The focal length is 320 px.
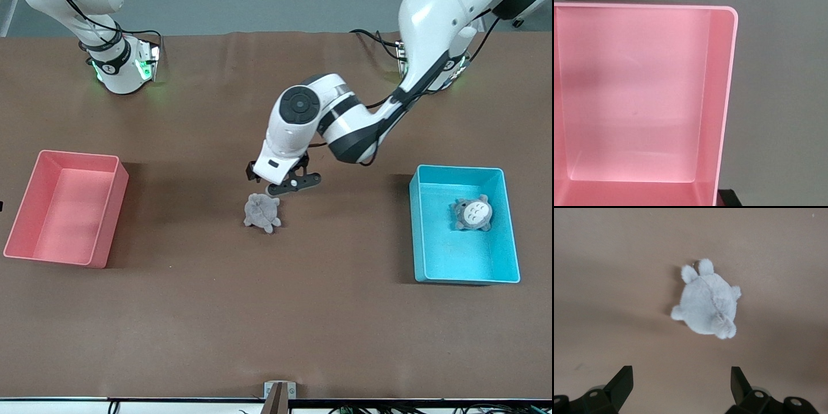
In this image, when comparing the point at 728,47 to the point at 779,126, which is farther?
the point at 779,126

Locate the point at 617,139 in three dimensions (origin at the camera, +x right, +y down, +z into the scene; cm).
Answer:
(-12.0, 5.9, 51.3)

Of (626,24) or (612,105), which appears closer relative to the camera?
(626,24)

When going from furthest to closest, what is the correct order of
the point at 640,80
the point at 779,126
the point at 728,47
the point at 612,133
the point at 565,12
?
the point at 779,126 > the point at 612,133 > the point at 640,80 > the point at 565,12 > the point at 728,47

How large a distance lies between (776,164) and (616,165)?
269mm

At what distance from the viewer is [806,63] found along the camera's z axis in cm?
50.3

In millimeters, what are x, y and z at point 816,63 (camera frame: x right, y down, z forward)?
(185, -60, 505)

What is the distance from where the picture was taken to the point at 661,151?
532 millimetres

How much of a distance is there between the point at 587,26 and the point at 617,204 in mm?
278

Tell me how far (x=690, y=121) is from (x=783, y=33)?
0.624 ft

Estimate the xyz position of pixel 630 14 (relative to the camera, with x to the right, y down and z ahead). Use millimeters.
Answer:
(-85, -124, 434)

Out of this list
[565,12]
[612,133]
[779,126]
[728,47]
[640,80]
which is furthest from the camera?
[779,126]

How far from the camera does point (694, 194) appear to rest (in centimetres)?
54.6

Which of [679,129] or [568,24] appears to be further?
[679,129]

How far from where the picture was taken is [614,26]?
1.436ft

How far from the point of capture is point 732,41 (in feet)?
1.221

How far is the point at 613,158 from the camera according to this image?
0.527 meters

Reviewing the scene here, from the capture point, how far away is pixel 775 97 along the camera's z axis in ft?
1.701

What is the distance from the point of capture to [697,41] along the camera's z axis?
46.4 cm

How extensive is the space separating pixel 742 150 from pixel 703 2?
25.0 cm

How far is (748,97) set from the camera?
1.682 feet

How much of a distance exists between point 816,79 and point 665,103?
0.232 m

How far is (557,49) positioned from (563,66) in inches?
1.15
